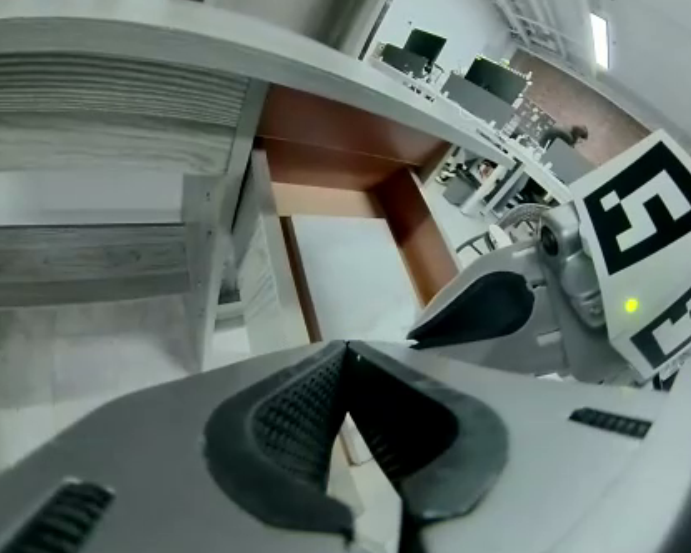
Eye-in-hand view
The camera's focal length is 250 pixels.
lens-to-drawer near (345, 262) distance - 21.7 centimetres
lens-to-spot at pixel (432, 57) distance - 203.4 centimetres
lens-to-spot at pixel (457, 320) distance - 17.8 centimetres
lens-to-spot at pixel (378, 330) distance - 20.8 centimetres
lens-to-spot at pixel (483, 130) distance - 180.2 centimetres
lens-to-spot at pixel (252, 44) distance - 6.2 centimetres
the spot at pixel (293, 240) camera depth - 19.7 centimetres
